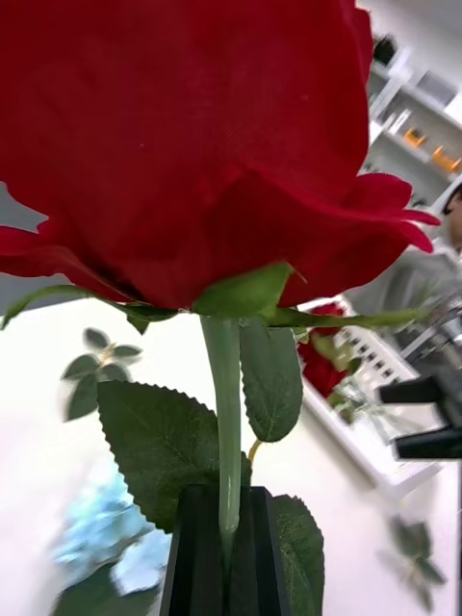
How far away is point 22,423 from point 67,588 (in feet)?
0.591

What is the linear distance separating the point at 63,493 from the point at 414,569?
0.531 meters

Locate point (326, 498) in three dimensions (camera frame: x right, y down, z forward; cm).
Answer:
(15.1, 29.4, 58.0)

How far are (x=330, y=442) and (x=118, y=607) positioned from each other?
484mm

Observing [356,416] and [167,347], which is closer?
[167,347]

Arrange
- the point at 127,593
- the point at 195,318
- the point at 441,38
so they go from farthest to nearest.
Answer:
the point at 441,38, the point at 195,318, the point at 127,593

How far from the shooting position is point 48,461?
15.90 inches

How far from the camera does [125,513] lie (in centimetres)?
33.2

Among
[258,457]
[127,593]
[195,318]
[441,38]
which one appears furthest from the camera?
[441,38]

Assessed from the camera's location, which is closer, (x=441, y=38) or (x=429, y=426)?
(x=429, y=426)

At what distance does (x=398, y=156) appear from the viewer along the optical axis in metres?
5.334

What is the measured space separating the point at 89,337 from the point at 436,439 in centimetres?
45.7

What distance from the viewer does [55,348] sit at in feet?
1.691

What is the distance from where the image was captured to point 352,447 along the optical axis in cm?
66.0

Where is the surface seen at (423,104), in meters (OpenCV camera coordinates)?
(2.640, -2.763, 5.054)

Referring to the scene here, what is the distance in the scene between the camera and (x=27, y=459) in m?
0.394

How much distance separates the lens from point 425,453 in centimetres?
35.1

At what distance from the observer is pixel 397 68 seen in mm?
5137

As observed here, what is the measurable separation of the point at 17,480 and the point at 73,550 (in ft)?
0.310

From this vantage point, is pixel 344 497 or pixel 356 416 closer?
pixel 344 497

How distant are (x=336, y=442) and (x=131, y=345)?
1.351 feet

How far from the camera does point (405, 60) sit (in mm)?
5071

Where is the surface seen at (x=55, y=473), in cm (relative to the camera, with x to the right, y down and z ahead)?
(-18.5, 17.6, 39.9)
